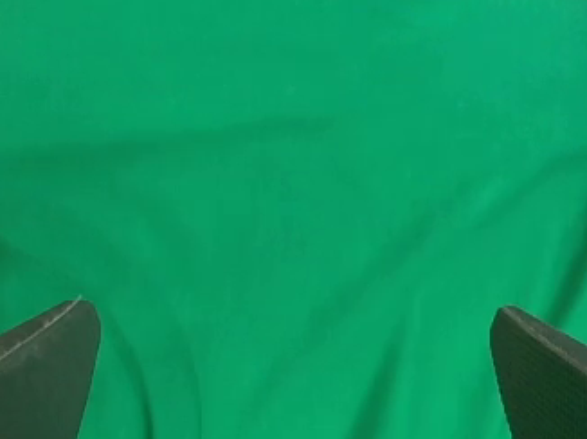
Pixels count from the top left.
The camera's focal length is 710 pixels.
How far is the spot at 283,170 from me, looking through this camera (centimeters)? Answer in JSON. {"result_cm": 29.4}
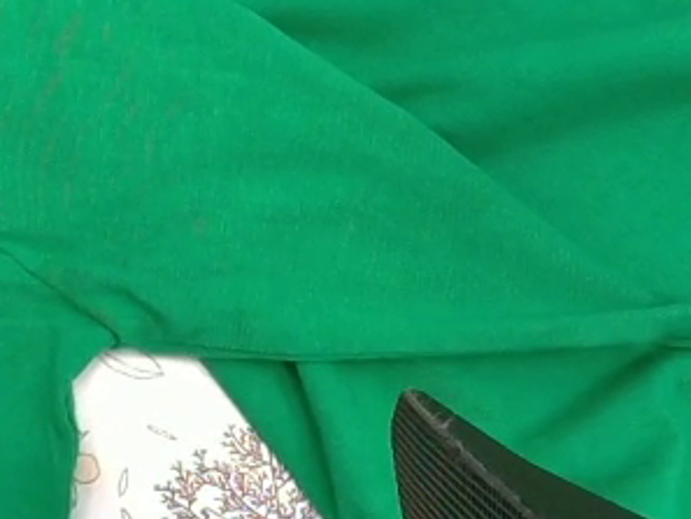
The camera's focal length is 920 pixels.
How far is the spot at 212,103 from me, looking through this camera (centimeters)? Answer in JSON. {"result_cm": 25.3}
